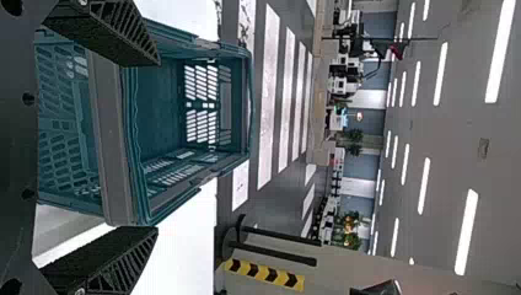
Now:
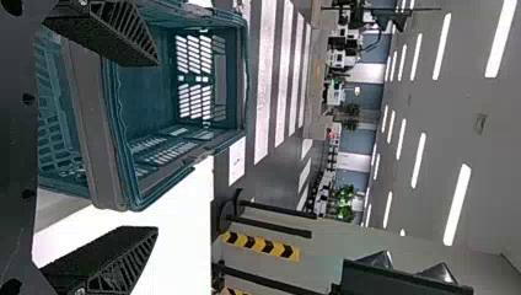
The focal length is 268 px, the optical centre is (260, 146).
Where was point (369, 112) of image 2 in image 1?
[372, 137]
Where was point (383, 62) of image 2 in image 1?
[384, 88]
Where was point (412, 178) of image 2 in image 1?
[418, 204]
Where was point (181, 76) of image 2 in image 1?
[188, 103]
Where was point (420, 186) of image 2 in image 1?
[427, 212]
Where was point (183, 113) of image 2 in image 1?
[190, 137]
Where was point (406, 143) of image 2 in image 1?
[410, 168]
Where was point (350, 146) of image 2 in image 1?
[354, 172]
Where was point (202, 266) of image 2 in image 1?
[204, 292]
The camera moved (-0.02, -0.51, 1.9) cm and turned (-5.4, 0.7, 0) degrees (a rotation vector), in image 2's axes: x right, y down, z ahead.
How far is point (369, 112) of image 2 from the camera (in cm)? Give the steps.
In image 1: (372, 137)
Lens distortion: small
Corrected for the turn = (372, 137) rotated by (5.4, -0.7, 0) degrees = (369, 112)
Disparity in x = 369 - 369 = 0 px, too small to triangulate
Depth by eye ≈ 1315.5 cm
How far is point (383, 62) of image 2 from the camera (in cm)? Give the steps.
In image 1: (384, 88)
Lens distortion: small
Corrected for the turn = (384, 88) rotated by (5.4, -0.7, 0) degrees = (383, 61)
Disparity in y = 61 - 62 = -1 px, too small to triangulate
Depth by eye ≈ 1267.1 cm
